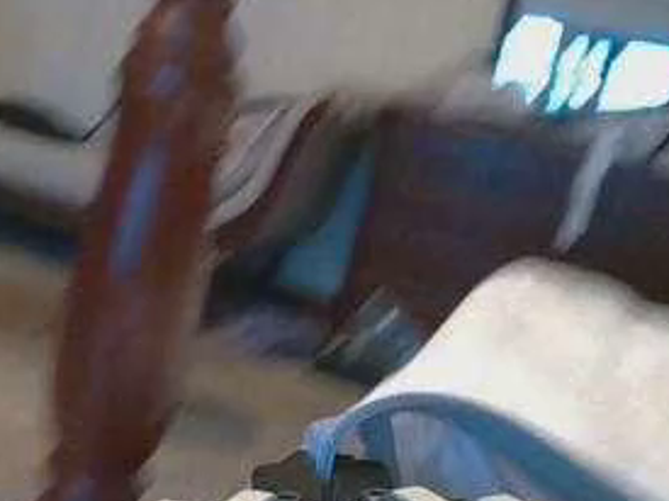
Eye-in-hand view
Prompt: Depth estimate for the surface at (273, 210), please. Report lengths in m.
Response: Around 3.085 metres

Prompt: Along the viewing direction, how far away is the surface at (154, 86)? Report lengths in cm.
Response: Around 62.9 centimetres

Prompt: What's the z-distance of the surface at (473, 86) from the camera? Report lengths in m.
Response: Around 3.172 metres

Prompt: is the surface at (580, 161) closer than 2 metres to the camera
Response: No

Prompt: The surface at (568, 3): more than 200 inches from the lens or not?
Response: No

